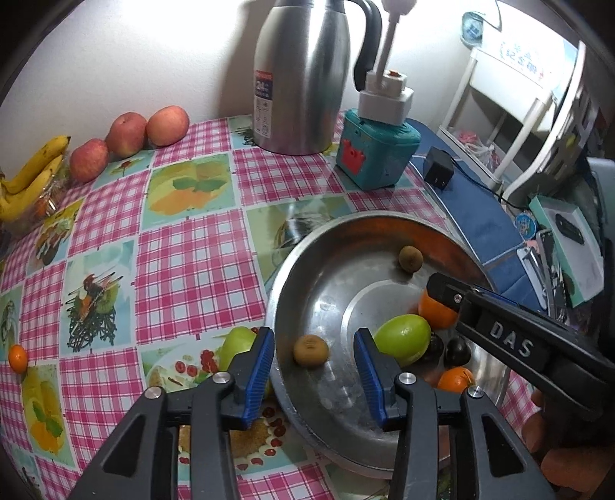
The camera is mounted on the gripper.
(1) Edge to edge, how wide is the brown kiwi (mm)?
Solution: 26
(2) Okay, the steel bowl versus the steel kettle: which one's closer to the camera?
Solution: steel bowl
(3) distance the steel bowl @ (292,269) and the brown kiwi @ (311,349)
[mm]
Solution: 60
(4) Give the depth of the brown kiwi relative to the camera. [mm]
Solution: 158
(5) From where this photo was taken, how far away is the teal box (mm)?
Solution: 229
